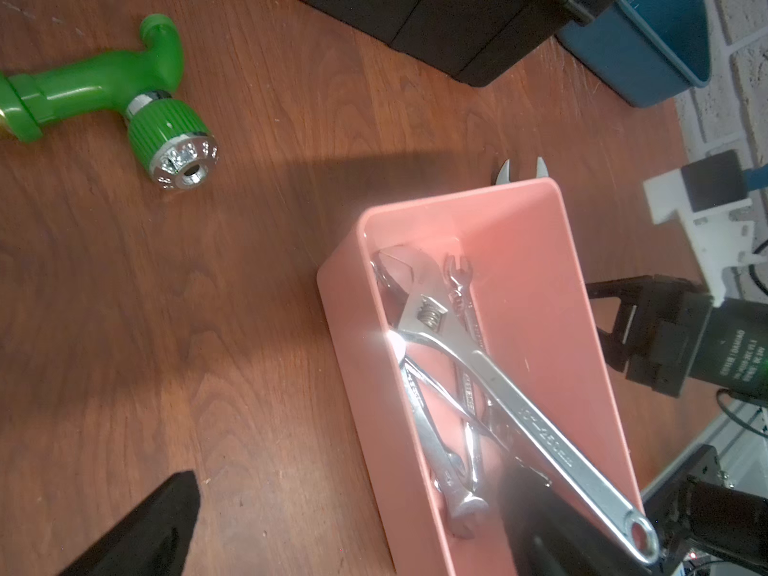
| gap fingertips the black toolbox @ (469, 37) | 0.299 meters |
| end effector aim correction toward the green tap | 0.114 meters left; 0.103 meters up |
| the green tap axial distance ahead of gripper | 0.125 meters |
